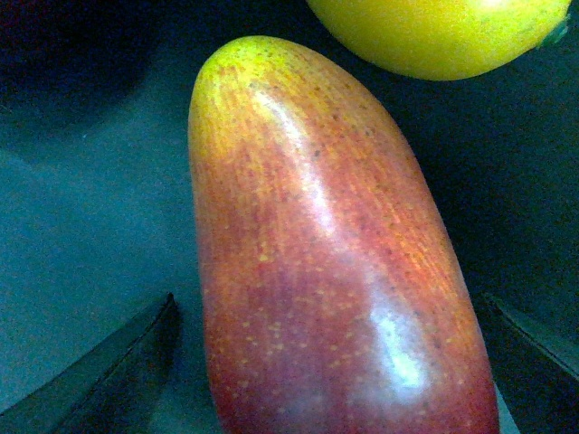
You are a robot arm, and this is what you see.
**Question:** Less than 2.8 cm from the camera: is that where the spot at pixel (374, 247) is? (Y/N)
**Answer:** N.

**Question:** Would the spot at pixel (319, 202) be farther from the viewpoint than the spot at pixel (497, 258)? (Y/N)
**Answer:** N.

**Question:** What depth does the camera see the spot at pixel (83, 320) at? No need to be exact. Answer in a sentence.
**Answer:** I'd say 11 cm.

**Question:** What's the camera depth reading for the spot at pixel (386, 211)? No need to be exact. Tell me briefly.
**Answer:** Close to 6 cm.

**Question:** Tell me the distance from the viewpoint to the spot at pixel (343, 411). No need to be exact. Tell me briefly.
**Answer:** Approximately 6 cm.

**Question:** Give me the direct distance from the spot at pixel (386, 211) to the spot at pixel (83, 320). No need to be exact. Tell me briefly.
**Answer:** Somewhere around 10 cm.

